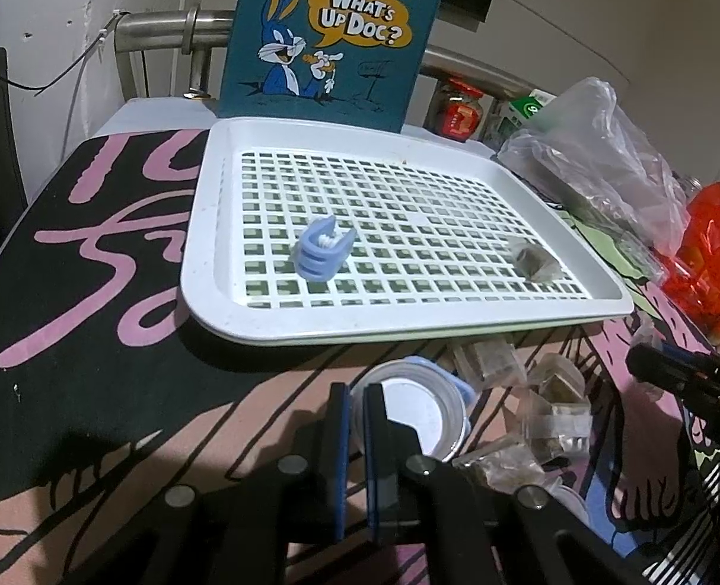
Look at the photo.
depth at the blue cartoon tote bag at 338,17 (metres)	0.370
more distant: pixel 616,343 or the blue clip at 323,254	pixel 616,343
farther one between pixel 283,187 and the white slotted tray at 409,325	pixel 283,187
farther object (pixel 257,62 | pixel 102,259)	pixel 257,62
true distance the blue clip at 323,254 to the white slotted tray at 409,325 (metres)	0.060
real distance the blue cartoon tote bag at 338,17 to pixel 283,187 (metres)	0.296
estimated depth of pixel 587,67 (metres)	1.630
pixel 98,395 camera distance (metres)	0.123
